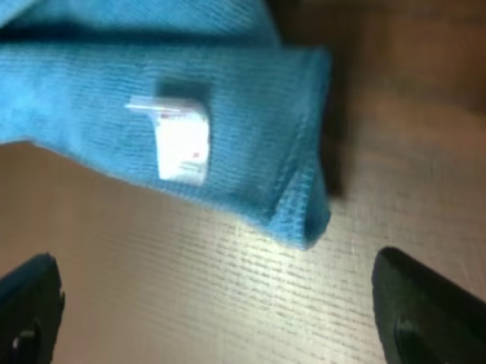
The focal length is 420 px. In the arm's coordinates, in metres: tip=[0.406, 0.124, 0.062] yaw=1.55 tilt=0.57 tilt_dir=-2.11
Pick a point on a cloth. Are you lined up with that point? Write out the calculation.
Cloth: pixel (87, 7)
Spot straight below the gripper: (256, 239)
Error right in the picture ≈ -0.071 m
Error up in the picture ≈ 0.070 m
Picture right, in the arm's axes = (cos(yaw), sin(yaw)) = (cos(1.55), sin(1.55)) = (0.021, 1.000)
Picture up, in the arm's axes = (-sin(yaw), cos(yaw)) = (-1.000, 0.021)
Move = error right × picture right + error up × picture up = -0.071 × (0.021, 1.000) + 0.070 × (-1.000, 0.021) = (-0.071, -0.070) m
Goal = tip + move = (0.406, 0.124) + (-0.071, -0.070) = (0.335, 0.054) m
Length of the move = √((-0.071)² + (-0.070)²) = 0.100 m
Lined up (within 0.02 m)? 0.100 ≥ 0.02, so no
